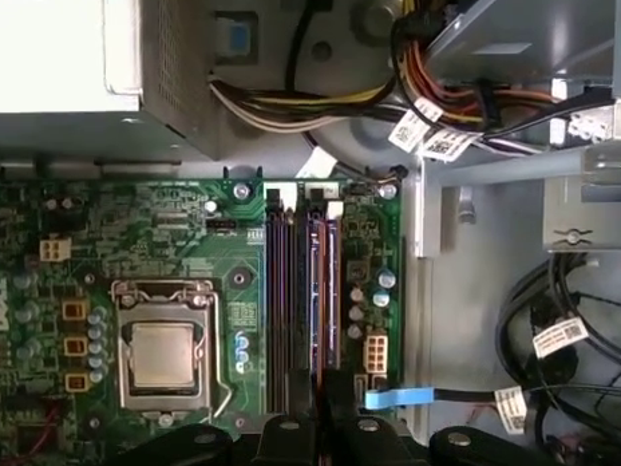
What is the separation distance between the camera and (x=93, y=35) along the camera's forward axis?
0.115m

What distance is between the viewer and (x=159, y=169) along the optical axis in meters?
0.263

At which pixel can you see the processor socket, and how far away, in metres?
(166, 358), 0.259 metres

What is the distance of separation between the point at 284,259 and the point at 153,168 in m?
0.080

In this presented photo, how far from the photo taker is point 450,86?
254mm

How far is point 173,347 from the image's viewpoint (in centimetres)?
25.8

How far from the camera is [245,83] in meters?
0.267

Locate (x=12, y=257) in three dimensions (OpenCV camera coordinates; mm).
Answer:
(-150, 12, 255)

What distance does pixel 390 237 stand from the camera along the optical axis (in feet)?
0.882

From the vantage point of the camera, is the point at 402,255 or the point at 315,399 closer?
the point at 315,399

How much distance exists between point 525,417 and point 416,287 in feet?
0.263

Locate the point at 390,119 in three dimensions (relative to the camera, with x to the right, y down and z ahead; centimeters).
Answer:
(3.9, -5.6, 26.7)

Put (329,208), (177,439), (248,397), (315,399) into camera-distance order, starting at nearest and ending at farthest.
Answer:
(177,439)
(315,399)
(329,208)
(248,397)

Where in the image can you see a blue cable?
(384, 394)

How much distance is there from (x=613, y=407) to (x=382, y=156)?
0.608 feet

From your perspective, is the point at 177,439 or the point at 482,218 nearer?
the point at 177,439

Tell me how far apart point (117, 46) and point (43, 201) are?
168mm

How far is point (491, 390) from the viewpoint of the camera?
0.294 metres

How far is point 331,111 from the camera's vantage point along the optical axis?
0.262m
